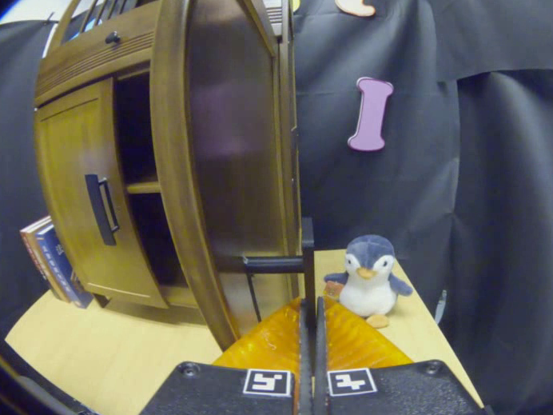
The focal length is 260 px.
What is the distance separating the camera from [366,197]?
0.942 meters

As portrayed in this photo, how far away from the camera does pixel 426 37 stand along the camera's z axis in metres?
0.658

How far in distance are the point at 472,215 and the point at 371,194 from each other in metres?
0.398

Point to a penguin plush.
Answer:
(366, 280)

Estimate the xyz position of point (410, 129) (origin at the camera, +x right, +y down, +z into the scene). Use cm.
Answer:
(49.0, -33.2, 81.3)

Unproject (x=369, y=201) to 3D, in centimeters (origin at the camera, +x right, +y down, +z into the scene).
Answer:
(36.1, -2.7, 94.6)

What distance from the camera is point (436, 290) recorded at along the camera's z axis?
962 mm

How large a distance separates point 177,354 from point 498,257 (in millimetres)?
892

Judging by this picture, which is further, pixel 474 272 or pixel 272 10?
pixel 474 272

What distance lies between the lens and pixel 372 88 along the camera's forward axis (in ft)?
2.556

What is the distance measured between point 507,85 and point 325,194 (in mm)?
769

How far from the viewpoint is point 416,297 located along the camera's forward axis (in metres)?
0.539

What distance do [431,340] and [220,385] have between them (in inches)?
21.56

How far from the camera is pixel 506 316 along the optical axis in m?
0.439

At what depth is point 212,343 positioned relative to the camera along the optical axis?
49.4 cm

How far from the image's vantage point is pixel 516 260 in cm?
43.7

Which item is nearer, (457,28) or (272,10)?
(272,10)

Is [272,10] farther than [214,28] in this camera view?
Yes
